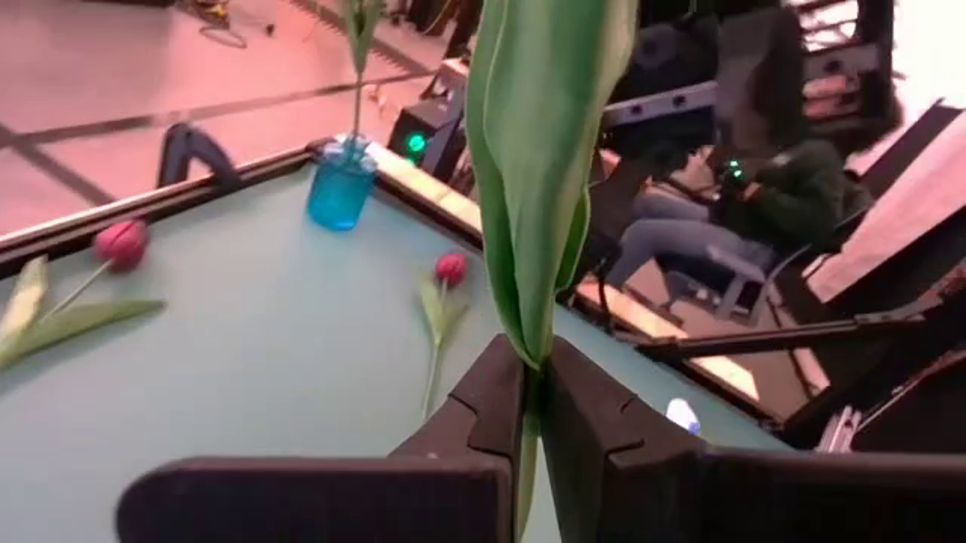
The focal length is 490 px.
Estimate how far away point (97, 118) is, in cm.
193.6
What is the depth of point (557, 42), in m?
0.074
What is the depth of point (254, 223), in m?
0.512
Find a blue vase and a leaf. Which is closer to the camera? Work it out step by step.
Blue vase: pixel (343, 180), depth ≈ 54.5 cm
Leaf: pixel (79, 319), depth ≈ 33.5 cm
Compare the depths: 33.5 < 54.5
Answer: leaf
